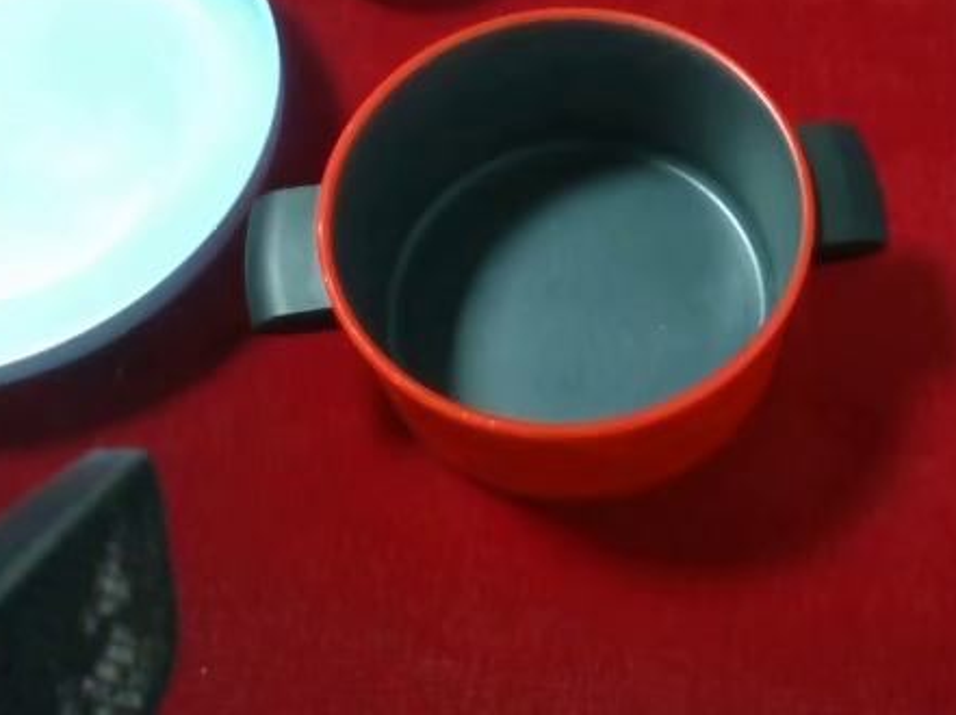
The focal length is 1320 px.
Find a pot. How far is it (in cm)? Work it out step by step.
Position in the image: (571, 462)
Opposite edges: (376, 90), (764, 389)
Size in the image = √((764 − 376)² + (389 − 90)²) = 490 px
True size ≈ 14.9 cm
Depth = focal length × true size / size in the image = 1320 × 14.9 / 490 = 40.1 cm
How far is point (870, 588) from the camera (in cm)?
39.5
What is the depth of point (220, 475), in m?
0.415
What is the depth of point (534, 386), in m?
0.425
